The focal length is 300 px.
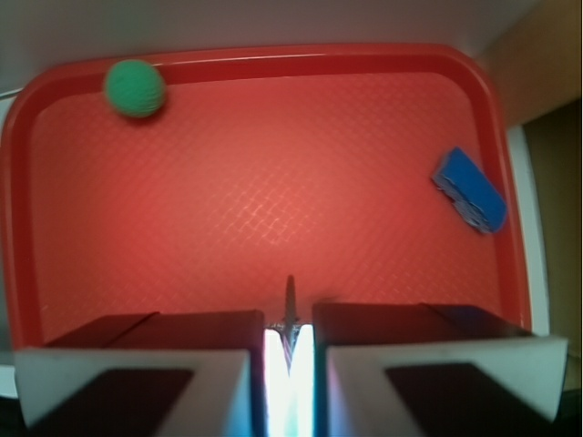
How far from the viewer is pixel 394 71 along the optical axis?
246 mm

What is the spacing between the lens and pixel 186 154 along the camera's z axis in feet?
0.75

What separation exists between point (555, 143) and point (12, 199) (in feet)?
1.42

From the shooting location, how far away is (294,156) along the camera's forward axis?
23.5cm

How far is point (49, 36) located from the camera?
7.56 inches

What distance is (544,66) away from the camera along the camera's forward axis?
7.15 inches

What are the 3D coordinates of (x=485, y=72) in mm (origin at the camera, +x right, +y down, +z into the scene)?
(175, -126, 235)

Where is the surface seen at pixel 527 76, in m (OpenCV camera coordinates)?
(0.183, -0.107, 0.198)

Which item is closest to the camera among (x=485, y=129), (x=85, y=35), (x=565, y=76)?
(x=565, y=76)

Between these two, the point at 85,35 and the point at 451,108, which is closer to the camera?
the point at 85,35

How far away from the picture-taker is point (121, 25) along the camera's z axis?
7.66 inches

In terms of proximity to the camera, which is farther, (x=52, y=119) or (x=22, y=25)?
(x=52, y=119)

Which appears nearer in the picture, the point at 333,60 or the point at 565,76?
the point at 565,76

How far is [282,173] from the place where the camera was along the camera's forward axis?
234mm

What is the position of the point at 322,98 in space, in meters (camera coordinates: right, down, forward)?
(0.036, -0.100, 0.240)

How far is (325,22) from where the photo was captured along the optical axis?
0.21m

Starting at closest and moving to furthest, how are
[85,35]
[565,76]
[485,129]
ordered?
[565,76] < [85,35] < [485,129]

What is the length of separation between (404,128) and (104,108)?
0.24 m

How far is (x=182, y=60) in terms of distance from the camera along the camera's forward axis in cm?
22.2

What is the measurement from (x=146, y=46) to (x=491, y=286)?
33.9 cm

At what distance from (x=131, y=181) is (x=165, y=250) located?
0.191 ft

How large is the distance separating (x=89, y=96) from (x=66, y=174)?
64mm

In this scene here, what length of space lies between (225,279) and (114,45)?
0.19 m
